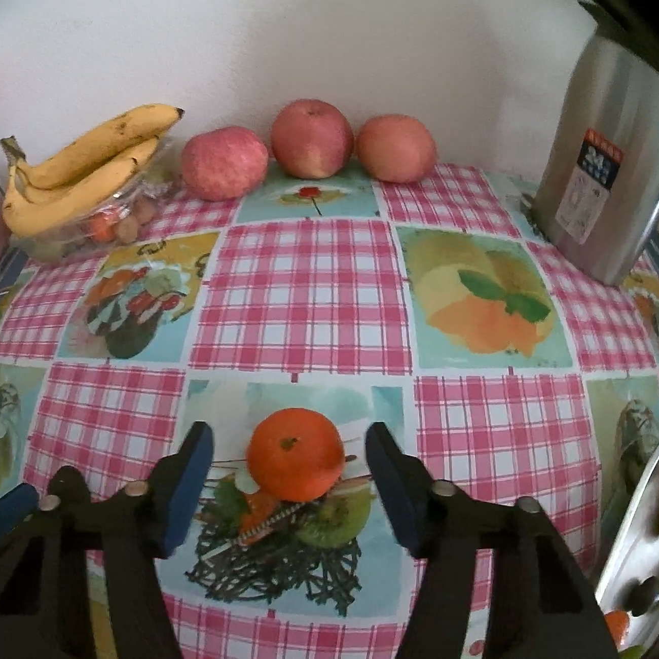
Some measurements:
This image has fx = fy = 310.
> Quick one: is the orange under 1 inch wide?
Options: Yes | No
No
